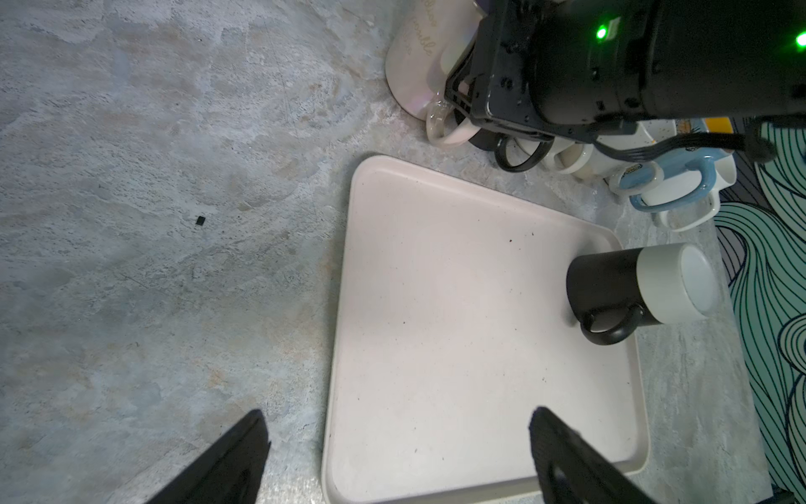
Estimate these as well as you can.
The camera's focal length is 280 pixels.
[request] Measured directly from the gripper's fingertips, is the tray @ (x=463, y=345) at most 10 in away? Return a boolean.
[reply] True
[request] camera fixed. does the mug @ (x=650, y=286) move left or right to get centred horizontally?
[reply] Left.
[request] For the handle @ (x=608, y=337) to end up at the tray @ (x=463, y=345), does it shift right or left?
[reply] Left.
